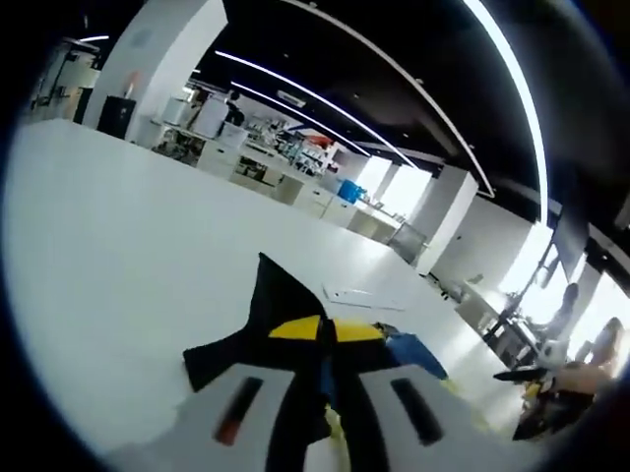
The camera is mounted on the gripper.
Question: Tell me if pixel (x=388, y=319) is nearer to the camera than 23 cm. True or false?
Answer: False.

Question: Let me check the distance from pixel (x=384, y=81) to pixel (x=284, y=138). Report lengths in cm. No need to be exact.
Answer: approx 348 cm

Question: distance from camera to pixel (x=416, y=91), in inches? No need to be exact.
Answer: Looks like 97 in.

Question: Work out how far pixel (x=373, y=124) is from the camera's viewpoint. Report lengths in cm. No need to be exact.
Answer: Roughly 480 cm.

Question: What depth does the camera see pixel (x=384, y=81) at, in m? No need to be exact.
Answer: Maybe 2.64 m.

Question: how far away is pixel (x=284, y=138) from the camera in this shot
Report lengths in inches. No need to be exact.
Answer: About 213 in from the camera.

